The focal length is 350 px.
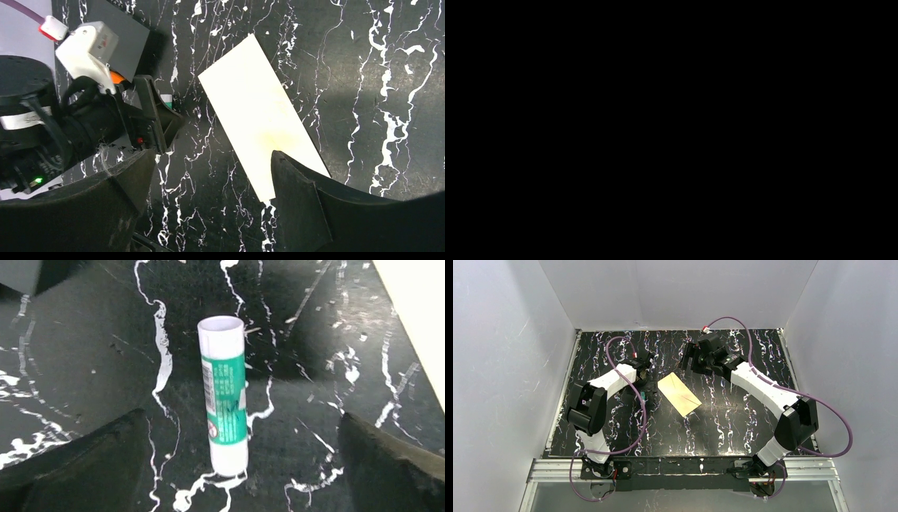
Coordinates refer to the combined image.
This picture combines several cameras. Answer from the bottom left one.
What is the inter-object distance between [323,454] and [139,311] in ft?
0.41

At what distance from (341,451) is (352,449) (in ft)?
0.05

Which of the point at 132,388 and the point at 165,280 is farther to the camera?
the point at 132,388

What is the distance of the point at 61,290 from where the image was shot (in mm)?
156

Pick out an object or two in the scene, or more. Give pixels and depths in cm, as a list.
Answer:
- green-and-white glue stick (225, 393): 15.7 cm

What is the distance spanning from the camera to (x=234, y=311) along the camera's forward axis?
154 millimetres

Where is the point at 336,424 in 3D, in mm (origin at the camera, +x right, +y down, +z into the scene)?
(61, 21, 182)

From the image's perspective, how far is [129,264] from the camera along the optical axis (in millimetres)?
147

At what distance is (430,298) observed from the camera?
14.1cm

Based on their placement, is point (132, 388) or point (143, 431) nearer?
point (143, 431)

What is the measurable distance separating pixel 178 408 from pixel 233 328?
0.06 metres

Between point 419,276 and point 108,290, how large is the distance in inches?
5.29

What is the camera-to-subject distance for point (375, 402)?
17.2cm

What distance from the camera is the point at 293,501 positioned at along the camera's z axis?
21.5 centimetres

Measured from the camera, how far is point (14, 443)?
8.16 inches

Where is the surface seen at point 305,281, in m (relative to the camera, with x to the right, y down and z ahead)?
(0.036, -0.045, 0.144)

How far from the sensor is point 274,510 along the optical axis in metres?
0.22

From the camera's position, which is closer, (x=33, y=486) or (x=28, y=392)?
(x=33, y=486)
